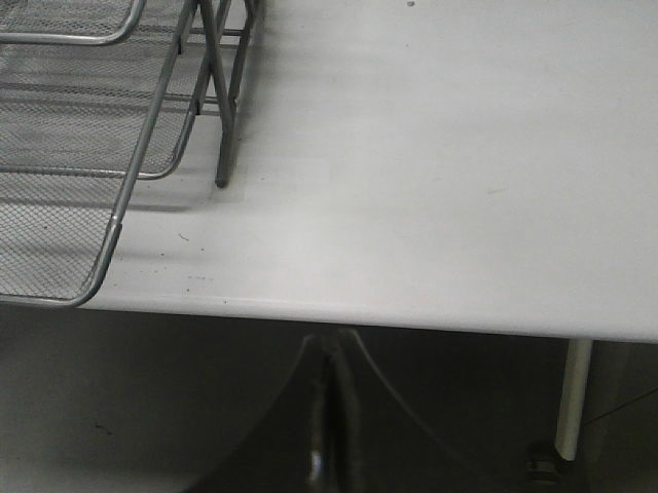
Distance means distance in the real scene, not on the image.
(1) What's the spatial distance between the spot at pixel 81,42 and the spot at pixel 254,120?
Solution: 198mm
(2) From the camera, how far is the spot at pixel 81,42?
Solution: 312mm
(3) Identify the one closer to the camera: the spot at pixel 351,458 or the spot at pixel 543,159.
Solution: the spot at pixel 351,458
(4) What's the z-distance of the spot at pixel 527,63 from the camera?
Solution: 532mm
